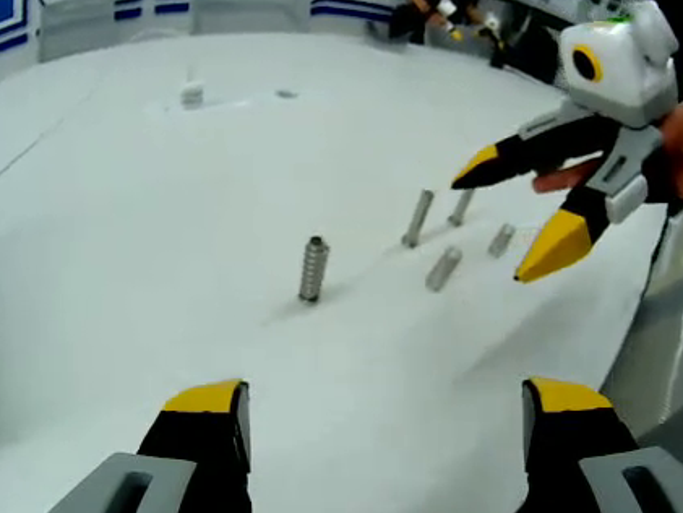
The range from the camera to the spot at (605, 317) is 28.9 cm.
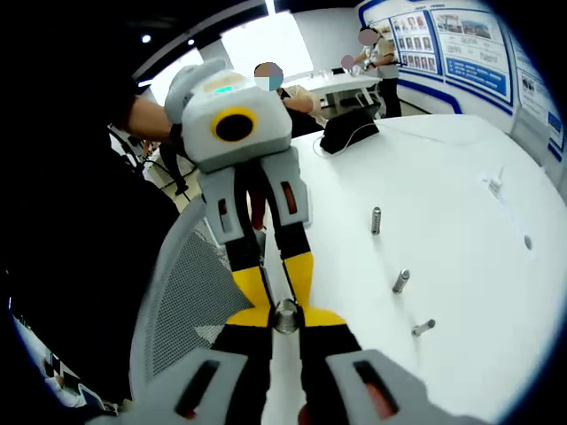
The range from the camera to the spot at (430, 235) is 26.3 cm.
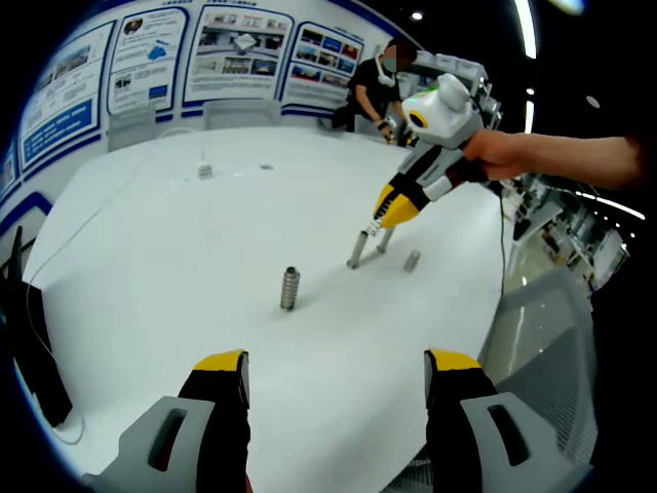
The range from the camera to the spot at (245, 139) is 71.7 cm.
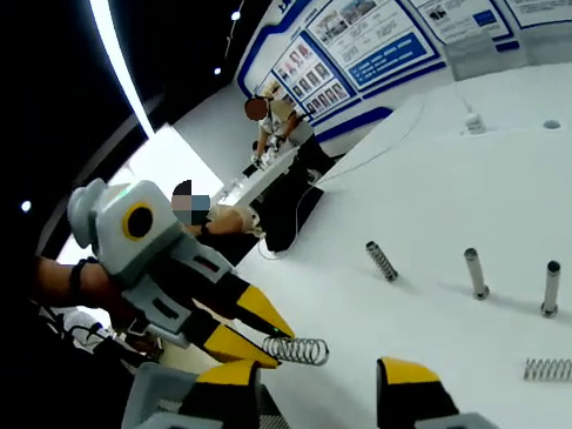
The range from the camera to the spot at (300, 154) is 233.3 cm.
